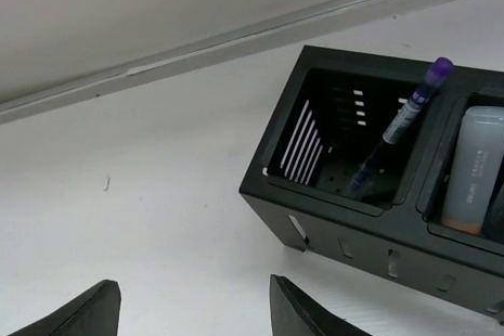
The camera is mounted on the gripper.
Check whether the box seen at <370, 246> sits less than 10cm away from the jaw tips. Reply YES or NO. -> NO
